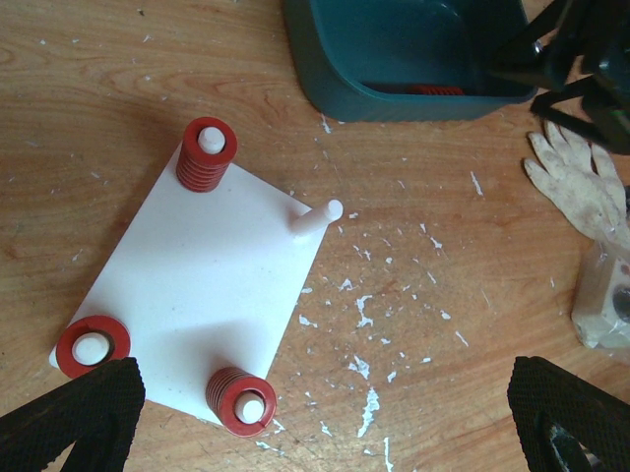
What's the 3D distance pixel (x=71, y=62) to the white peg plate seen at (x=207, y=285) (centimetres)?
Measured in 3D, the distance from pixel (x=71, y=62) to the white peg plate seen at (x=207, y=285) is 17.5 centimetres.
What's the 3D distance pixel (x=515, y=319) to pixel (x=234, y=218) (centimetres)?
Measured in 3D, the distance from pixel (x=515, y=319) to pixel (x=234, y=218) is 29.4 centimetres.
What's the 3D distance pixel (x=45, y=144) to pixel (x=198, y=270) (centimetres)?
Measured in 3D, the distance from pixel (x=45, y=144) to pixel (x=198, y=270) is 12.3 centimetres.
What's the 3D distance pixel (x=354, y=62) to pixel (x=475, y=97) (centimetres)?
Measured in 3D, the distance from pixel (x=354, y=62) to pixel (x=475, y=97) is 11.3 centimetres.
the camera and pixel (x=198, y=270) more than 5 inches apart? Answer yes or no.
Yes
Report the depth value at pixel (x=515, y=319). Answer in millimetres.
The distance from the camera to pixel (x=515, y=319) is 381 millimetres.
